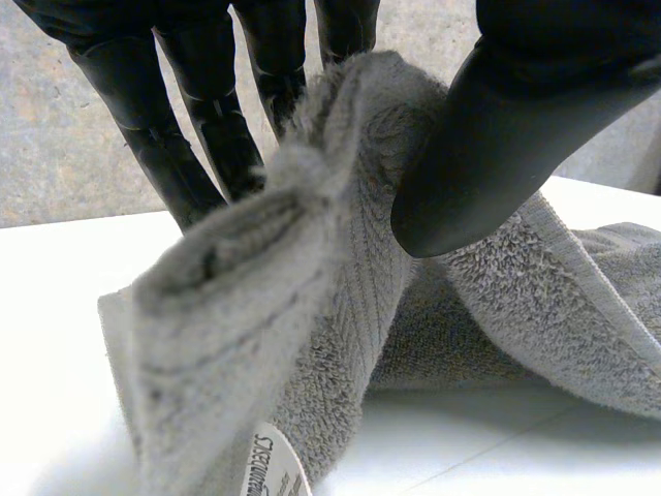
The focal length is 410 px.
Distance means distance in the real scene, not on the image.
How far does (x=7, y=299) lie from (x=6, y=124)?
26.2cm

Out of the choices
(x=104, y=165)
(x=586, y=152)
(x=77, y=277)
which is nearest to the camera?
(x=77, y=277)

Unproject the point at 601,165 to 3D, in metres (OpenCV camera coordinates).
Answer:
(0.719, -0.228, 1.070)

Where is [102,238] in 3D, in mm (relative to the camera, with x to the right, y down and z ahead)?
(-287, -17, 506)

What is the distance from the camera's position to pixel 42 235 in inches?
19.98

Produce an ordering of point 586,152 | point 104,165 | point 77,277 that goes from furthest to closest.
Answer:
1. point 586,152
2. point 104,165
3. point 77,277

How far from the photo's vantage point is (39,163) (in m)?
0.524

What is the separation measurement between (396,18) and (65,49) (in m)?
0.492

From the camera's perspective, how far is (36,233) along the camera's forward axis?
51.4 cm

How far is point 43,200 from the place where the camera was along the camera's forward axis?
53.9 centimetres

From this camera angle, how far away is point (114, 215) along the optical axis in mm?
581

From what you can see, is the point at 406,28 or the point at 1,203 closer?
the point at 1,203

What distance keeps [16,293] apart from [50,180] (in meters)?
0.225

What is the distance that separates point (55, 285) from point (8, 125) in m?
0.253

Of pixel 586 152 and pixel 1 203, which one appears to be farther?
pixel 586 152

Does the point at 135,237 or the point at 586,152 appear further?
the point at 586,152

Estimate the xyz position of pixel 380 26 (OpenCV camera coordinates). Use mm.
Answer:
(81, -372, 665)

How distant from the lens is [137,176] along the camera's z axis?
22.85 inches

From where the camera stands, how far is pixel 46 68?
49.6cm

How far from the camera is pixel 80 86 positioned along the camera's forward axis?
1.692 ft

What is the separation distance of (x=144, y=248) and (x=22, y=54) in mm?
275

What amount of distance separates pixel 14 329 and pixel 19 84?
13.23 inches

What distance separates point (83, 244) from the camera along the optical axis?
19.03 inches
